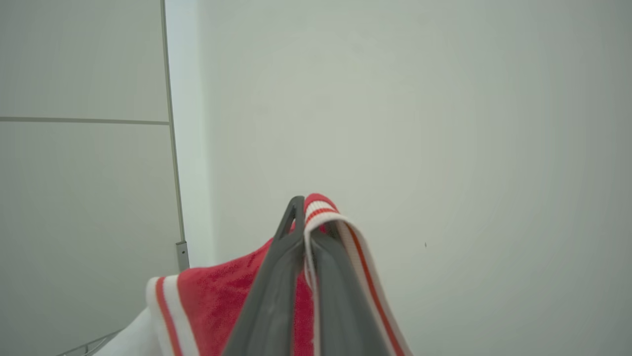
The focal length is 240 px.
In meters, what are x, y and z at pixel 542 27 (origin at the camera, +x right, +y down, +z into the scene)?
(0.320, -0.238, 0.322)

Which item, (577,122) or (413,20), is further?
(413,20)

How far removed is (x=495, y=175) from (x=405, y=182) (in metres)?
0.147

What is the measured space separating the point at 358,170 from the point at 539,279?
35.0 centimetres

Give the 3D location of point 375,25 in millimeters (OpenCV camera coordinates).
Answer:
(112, -318, 448)

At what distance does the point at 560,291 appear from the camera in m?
0.350

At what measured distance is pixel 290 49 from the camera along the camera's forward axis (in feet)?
1.754

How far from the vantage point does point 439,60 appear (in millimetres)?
412

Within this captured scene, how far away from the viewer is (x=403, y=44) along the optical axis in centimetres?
43.4

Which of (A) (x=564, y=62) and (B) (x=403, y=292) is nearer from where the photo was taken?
(A) (x=564, y=62)

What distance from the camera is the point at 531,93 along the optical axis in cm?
35.3

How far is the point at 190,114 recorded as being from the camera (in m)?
0.737

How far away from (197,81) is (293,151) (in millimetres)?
423

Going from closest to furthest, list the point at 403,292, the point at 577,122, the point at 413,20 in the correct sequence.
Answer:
1. the point at 577,122
2. the point at 413,20
3. the point at 403,292

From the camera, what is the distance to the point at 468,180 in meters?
0.427

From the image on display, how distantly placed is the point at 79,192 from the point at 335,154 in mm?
698

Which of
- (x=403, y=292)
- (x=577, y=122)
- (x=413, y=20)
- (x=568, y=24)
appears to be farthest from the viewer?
(x=403, y=292)

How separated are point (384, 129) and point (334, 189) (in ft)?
0.532

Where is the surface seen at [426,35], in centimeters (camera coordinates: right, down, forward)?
(19.2, -27.9, 41.4)

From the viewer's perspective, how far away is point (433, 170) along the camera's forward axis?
1.497 ft

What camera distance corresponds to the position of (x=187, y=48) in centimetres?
70.8

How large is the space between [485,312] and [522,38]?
1.487 ft

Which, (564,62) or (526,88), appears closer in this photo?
(564,62)
